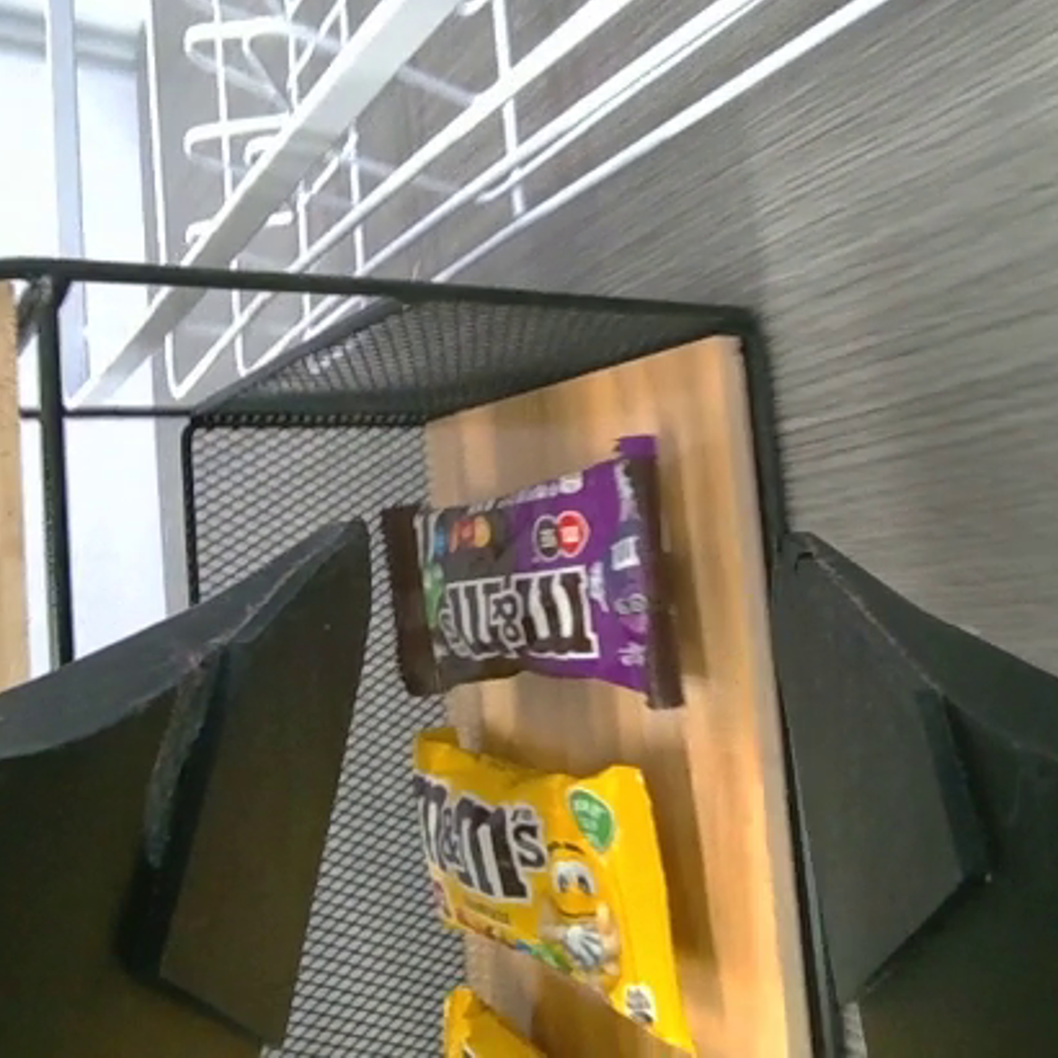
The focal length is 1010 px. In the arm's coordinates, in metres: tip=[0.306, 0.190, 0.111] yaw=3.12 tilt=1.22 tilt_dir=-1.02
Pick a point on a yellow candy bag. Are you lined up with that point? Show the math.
Yellow candy bag: pixel (545, 865)
Going straight down, the gripper lands at: (959, 540)
Gap right in the picture ≈ -0.098 m
Gap up in the picture ≈ -0.089 m
Picture right, in the arm's axes = (cos(yaw), sin(yaw)) = (cos(3.12), sin(3.12)) = (-1.000, 0.022)
Picture up, in the arm's axes = (-sin(yaw), cos(yaw)) = (-0.022, -1.000)
Move = gap right × picture right + gap up × picture up = -0.098 × (-1.000, 0.022) + (-0.089) × (-0.022, -1.000) = (0.100, 0.087) m
New position = tip + move = (0.306, 0.190) + (0.100, 0.087) = (0.406, 0.277) m
Length of the move = √(0.100² + 0.087²) = 0.133 m
Lined up (within 0.02 m)? 0.133 ≥ 0.02, so no
